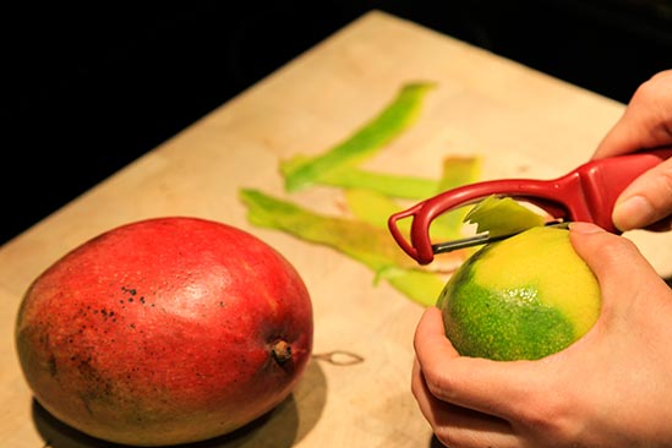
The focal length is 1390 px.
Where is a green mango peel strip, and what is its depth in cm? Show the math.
Location: (345, 242)
Edges: (240, 191), (441, 289)
Span in the image = sqrt((441 - 240)^2 + (289 - 191)^2) = 224 px
Actual span ≈ 10.1 cm
Depth = focal length * actual span / span in the image = 1390 * 10.1 / 224 = 62.7 cm
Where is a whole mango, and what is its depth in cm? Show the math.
Location: (164, 332)
Edges: (17, 349), (311, 315)
Span in the image = sqrt((311 - 17)^2 + (349 - 315)^2) = 296 px
Actual span ≈ 10.8 cm
Depth = focal length * actual span / span in the image = 1390 * 10.8 / 296 = 50.7 cm
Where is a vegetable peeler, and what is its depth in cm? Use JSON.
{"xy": [589, 195], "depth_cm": 54.2}
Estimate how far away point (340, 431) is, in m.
0.55
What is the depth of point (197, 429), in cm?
51.3
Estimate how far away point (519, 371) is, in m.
0.45
